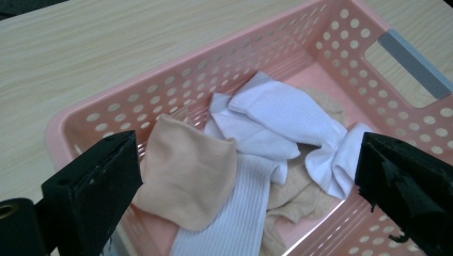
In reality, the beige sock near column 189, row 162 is 3.1 inches wide.
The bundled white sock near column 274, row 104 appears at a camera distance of 9.3 inches.
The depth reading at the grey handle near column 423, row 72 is 8.4 inches.
